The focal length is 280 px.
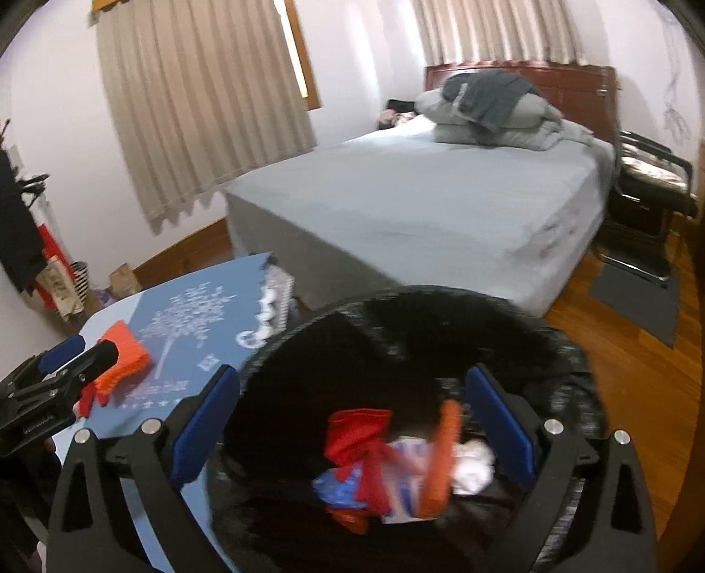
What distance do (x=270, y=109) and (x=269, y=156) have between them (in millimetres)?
407

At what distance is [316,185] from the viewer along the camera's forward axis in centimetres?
99.9

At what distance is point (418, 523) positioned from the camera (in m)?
0.22

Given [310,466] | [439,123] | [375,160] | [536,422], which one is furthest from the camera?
[439,123]

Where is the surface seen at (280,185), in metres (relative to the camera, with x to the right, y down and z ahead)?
(-0.306, -0.428, 1.122)

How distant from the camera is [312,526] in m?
0.20

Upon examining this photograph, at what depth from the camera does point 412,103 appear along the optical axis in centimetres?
233.4

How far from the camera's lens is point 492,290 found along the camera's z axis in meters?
0.44

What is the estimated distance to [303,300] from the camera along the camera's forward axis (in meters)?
1.10

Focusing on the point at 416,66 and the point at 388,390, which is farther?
the point at 416,66

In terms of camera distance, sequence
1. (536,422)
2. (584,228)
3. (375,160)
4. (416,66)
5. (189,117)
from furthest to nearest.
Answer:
(416,66) > (189,117) > (375,160) > (584,228) > (536,422)

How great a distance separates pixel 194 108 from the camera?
5.045ft

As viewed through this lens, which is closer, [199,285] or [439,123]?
[199,285]

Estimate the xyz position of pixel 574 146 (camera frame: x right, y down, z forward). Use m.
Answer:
(1.165, -0.745, 1.001)

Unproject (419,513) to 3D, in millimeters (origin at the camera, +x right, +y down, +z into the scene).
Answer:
(67, 224, 207)

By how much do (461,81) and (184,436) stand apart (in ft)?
5.09

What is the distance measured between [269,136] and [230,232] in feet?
2.97

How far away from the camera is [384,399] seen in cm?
32.2

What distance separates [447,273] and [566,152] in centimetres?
113.0

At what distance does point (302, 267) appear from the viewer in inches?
36.24

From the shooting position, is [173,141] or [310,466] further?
[173,141]

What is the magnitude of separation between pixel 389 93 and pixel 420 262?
286.5 centimetres

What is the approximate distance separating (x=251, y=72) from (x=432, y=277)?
224.0 cm
